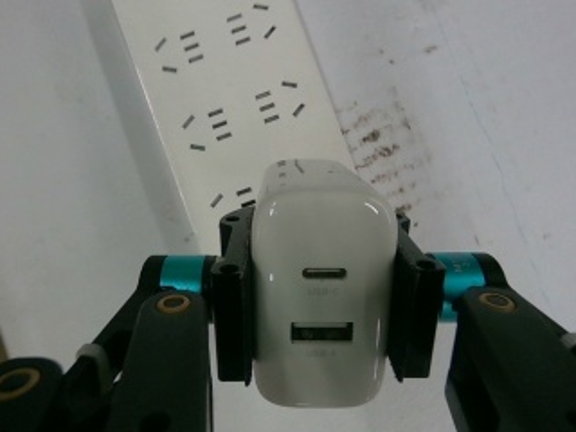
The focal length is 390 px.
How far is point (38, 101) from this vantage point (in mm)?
219

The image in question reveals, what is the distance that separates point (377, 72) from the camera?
22.4 cm

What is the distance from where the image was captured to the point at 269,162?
19.3 centimetres

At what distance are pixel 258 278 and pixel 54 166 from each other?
7.51 inches

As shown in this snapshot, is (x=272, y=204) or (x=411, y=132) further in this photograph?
(x=411, y=132)

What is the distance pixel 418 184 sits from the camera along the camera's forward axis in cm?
22.2

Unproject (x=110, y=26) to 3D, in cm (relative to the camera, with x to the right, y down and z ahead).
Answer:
(-10.3, -11.0, 22.1)

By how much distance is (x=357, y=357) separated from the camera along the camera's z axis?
8.7cm

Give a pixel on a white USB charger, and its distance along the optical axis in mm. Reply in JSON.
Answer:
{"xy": [324, 301], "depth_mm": 84}

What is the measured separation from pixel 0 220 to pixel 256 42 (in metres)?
0.18

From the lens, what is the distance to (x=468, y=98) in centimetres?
22.4

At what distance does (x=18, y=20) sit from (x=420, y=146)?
0.800ft

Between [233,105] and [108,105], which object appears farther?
[108,105]

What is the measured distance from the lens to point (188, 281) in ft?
0.27

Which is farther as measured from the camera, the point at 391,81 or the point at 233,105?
the point at 391,81

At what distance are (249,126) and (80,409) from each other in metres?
0.16

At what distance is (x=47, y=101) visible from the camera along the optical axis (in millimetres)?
219

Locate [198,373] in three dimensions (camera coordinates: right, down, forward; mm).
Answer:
(-12, 22, 53)
